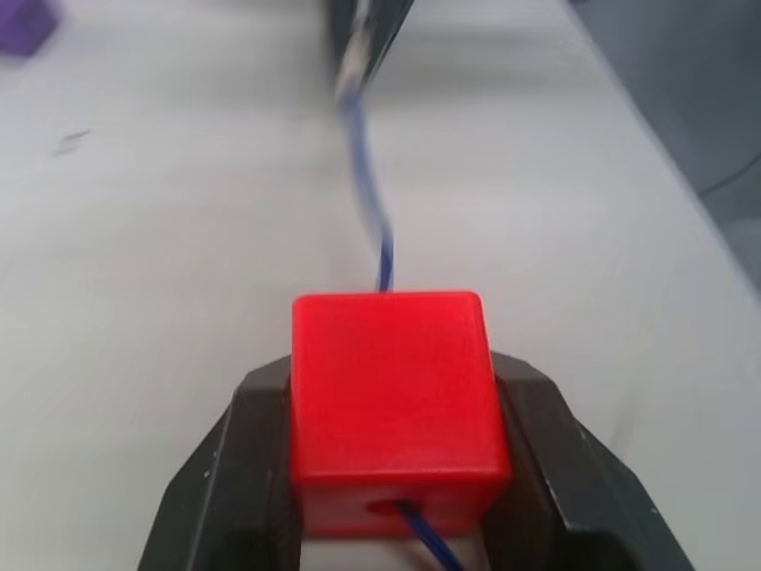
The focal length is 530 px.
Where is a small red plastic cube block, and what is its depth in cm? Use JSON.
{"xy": [397, 420], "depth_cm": 7.0}
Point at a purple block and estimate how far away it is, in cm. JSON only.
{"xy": [12, 27], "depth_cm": 16.8}
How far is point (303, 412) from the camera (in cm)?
7.1
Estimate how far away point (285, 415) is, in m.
0.072
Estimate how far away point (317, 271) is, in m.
0.112
